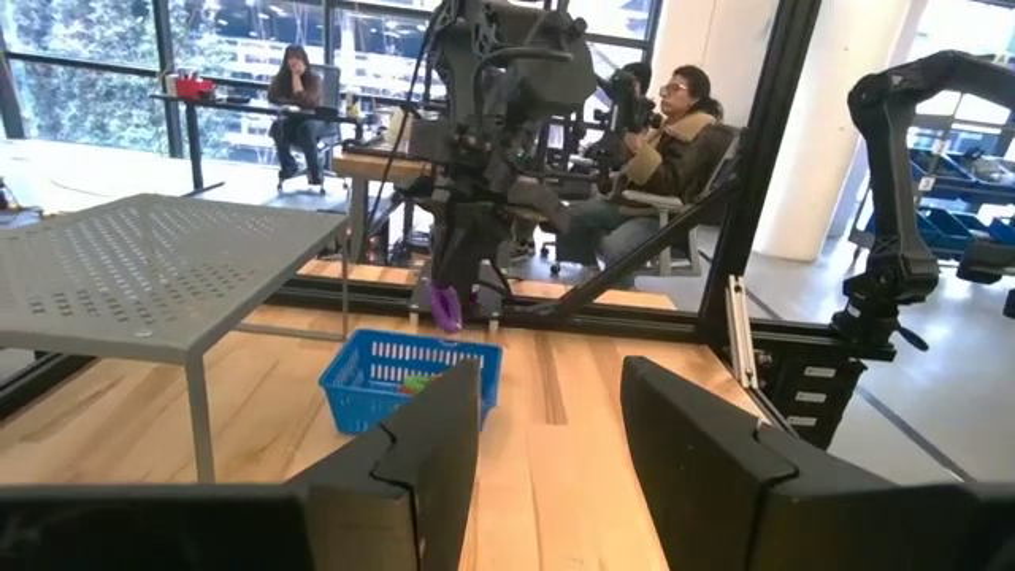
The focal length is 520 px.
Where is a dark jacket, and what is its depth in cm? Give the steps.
Position in the image: (308, 97)
Endpoints: (268, 90), (321, 90)
Size in the image = 321 - 268 = 53 px
True size ≈ 35.8 cm
Depth = focal length * true size / size in the image = 520 * 35.8 / 53 = 351.2 cm
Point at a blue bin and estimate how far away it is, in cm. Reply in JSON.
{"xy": [383, 356], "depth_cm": 53.7}
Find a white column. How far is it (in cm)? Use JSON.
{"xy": [858, 29], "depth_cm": 350.8}
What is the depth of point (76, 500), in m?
0.034
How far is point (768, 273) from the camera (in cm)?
374.4
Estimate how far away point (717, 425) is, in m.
0.073
